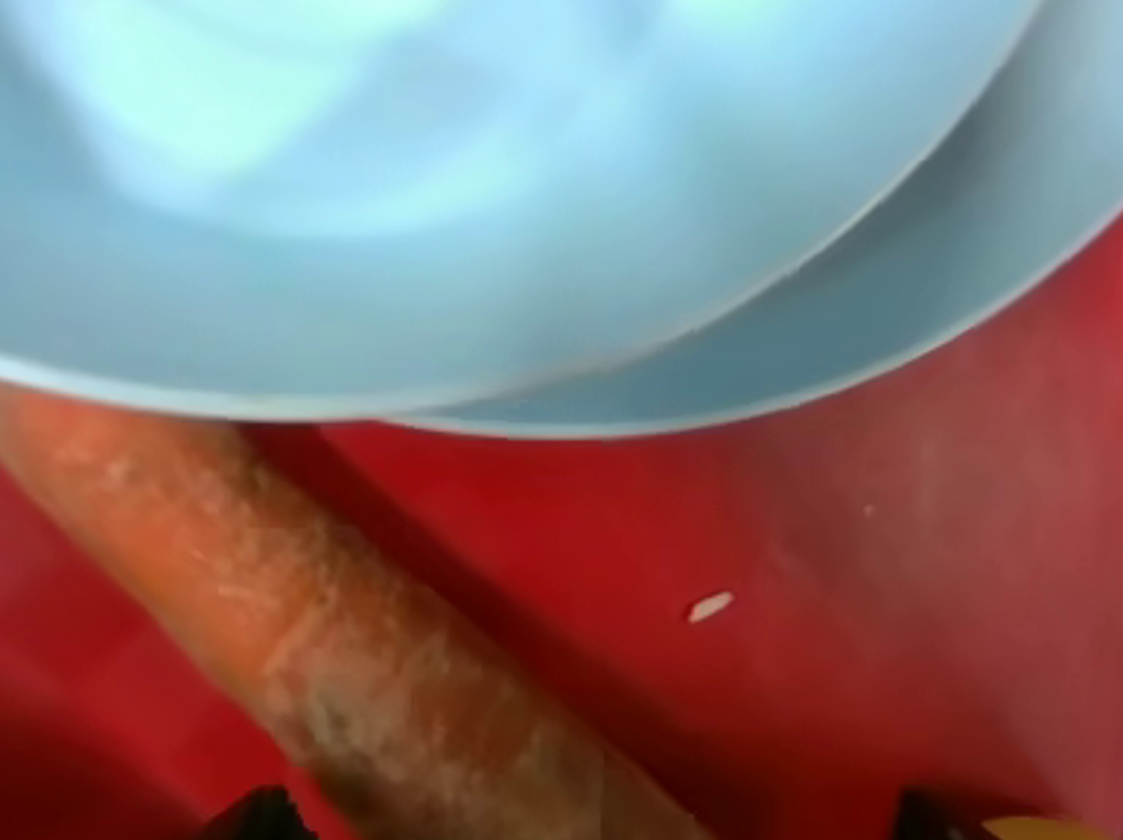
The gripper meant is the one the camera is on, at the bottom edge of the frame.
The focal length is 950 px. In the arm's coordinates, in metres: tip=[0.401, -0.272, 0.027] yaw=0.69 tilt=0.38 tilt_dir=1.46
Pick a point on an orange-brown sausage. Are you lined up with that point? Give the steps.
Orange-brown sausage: pixel (514, 806)
Going straight down, the gripper lands at: (576, 805)
Gap right in the picture: about -0.006 m
Gap up in the picture: about 0.000 m
Picture right, in the arm's axes = (cos(yaw), sin(yaw)) = (cos(0.69), sin(0.69)) = (0.771, 0.637)
Picture up, in the arm's axes = (-sin(yaw), cos(yaw)) = (-0.637, 0.771)
Move = gap right * picture right + gap up * picture up = -0.006 * (0.771, 0.637) + 0.000 * (-0.637, 0.771) = (-0.005, -0.004) m
New position = tip + move = (0.401, -0.272) + (-0.005, -0.004) = (0.396, -0.276) m
Length of the move = sqrt((-0.005)^2 + (-0.004)^2) = 0.006 m
Lined up (within 0.02 m)? 0.006 < 0.02, so yes
